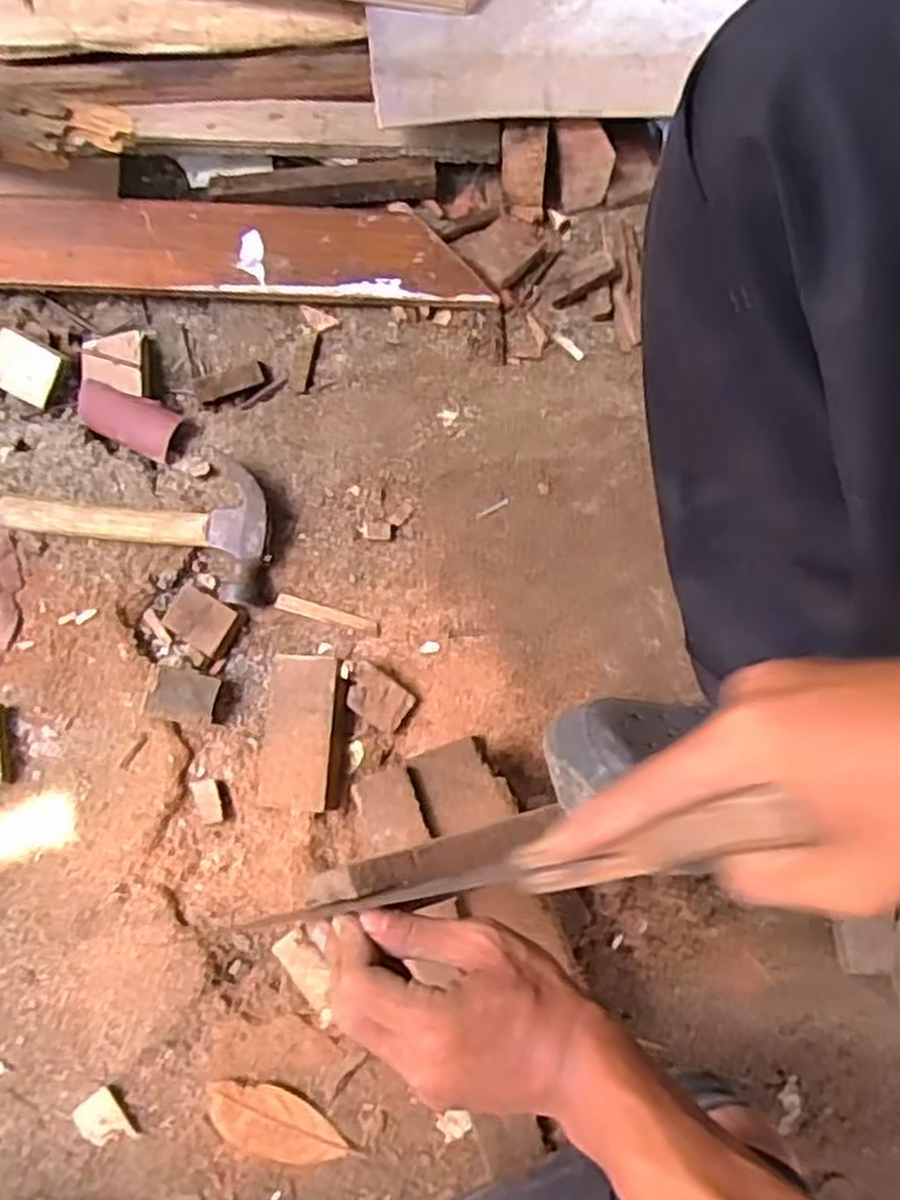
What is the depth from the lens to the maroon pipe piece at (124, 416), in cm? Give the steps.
Opposite edges: (77, 398), (176, 437)
Real size parallel to the image plane ≈ 9.1 cm
Size in pixels = √((176 - 77)² + (437 - 398)²) = 106 px
Focal length ≈ 820 px
Distance from the camera = focal length · real size / size in pixels = 820 · 9.1 / 106 = 70.4 cm
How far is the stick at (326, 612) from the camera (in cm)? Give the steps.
Opposite edges: (275, 600), (379, 630)
Real size parallel to the image plane ≈ 8.9 cm
Size in pixels = √((379 - 275)² + (630 - 600)²) = 108 px
Distance from the camera = focal length · real size / size in pixels = 820 · 8.9 / 108 = 67.6 cm
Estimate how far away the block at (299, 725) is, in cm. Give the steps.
Opposite edges: (312, 656), (291, 813)
Real size parallel to the image plane ≈ 12.3 cm
Size in pixels = √((312 - 291)² + (813 - 656)²) = 158 px
Distance from the camera = focal length · real size / size in pixels = 820 · 12.3 / 158 = 63.8 cm
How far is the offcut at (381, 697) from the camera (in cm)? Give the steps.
Opposite edges: (349, 668), (410, 714)
Real size parallel to the image plane ≈ 6.1 cm
Size in pixels = √((410 - 349)² + (714 - 668)²) = 76 px
Distance from the camera = focal length · real size / size in pixels = 820 · 6.1 / 76 = 65.8 cm
